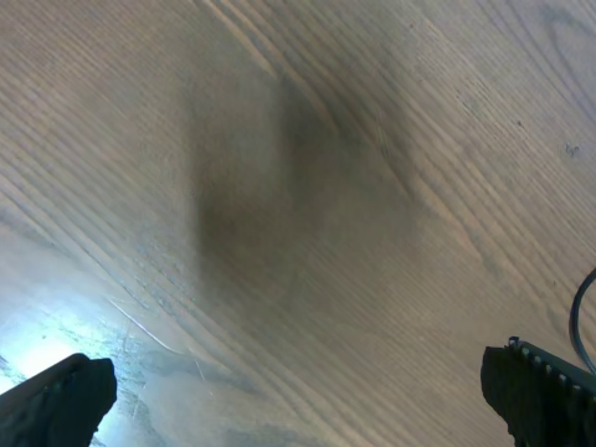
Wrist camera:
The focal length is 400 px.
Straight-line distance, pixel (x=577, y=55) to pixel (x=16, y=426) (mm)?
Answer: Pixel (x=577, y=55) and pixel (x=16, y=426) are 497 millimetres apart.
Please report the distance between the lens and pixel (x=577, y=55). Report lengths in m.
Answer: The distance between the lens and pixel (x=577, y=55) is 0.390 metres.
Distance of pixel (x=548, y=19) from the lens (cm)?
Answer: Pixel (x=548, y=19) appears at a camera distance of 38.3 centimetres.
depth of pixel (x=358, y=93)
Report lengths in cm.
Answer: The z-distance from the camera to pixel (x=358, y=93) is 31.5 centimetres.
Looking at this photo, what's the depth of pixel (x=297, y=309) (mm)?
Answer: The distance from the camera to pixel (x=297, y=309) is 284 millimetres.
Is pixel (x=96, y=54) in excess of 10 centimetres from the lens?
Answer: yep
